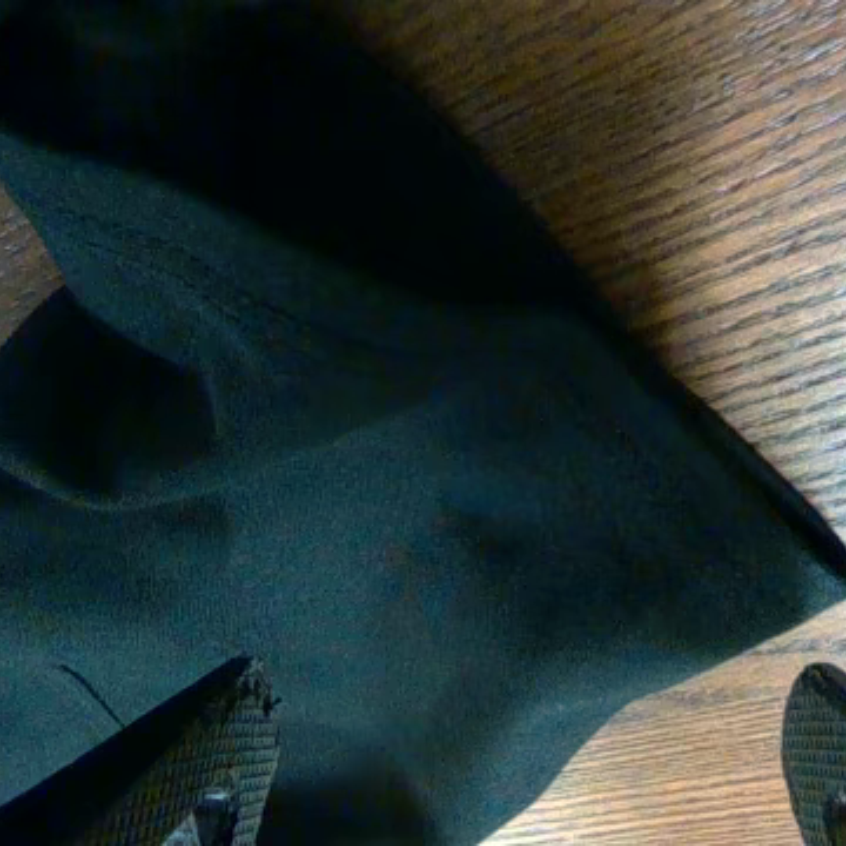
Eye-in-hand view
Q1. What is the current distance between the fingertips and the leg cuff near <727, 529>? A rough figure will do.
A1. 3 cm

